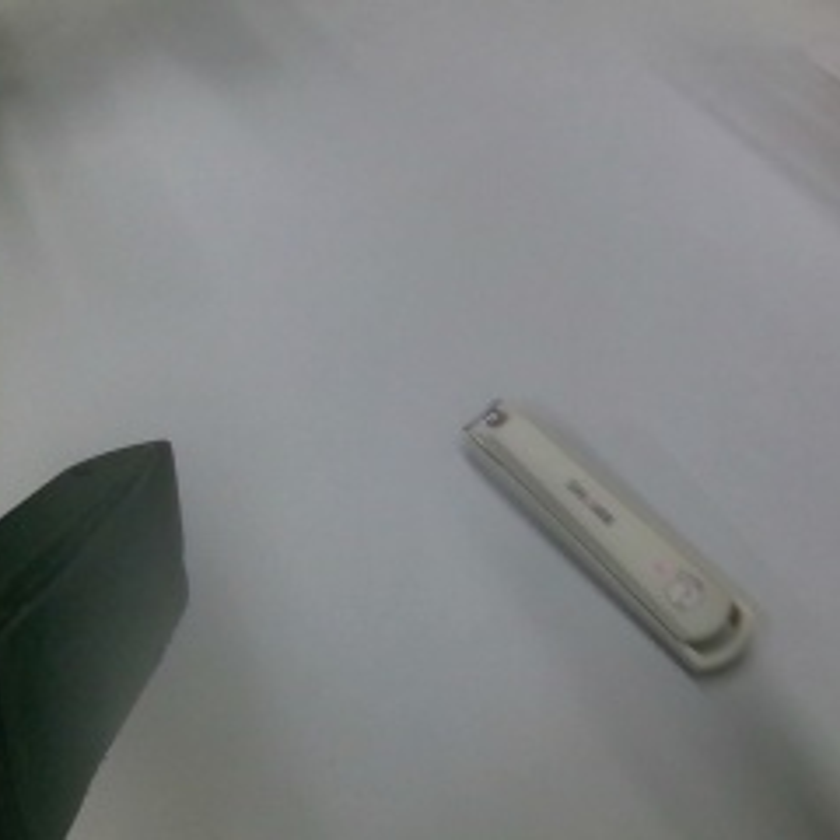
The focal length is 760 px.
- Need the nail clipper's length.
- approximately 7.2 cm
- How wide is the nail clipper from the gripper's point of view?
- approximately 1.9 cm
- I'd like the distance from the camera to the nail clipper.
- approximately 15.2 cm
